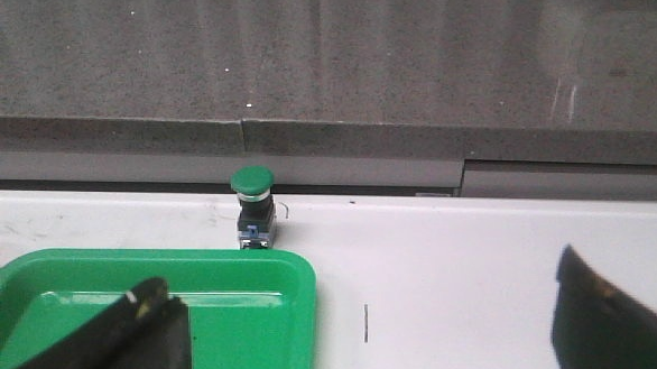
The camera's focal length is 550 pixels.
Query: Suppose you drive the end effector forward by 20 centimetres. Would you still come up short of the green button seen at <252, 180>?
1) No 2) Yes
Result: 2
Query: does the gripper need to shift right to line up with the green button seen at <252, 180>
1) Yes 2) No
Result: 2
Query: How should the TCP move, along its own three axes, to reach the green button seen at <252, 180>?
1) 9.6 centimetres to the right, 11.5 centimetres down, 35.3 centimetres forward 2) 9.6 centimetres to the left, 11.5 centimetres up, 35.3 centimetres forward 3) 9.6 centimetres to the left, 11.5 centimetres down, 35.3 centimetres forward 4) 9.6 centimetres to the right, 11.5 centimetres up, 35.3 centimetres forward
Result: 3
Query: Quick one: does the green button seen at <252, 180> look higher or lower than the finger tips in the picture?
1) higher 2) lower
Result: 1
